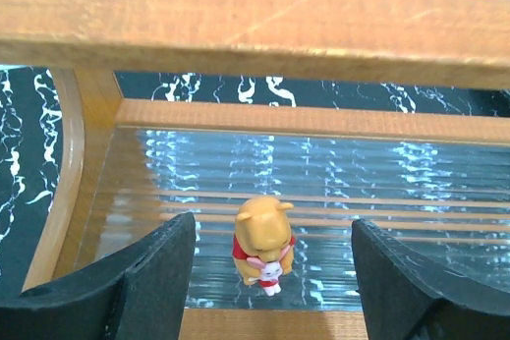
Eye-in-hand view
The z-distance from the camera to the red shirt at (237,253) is 0.169 meters.
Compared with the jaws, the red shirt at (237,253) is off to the left.
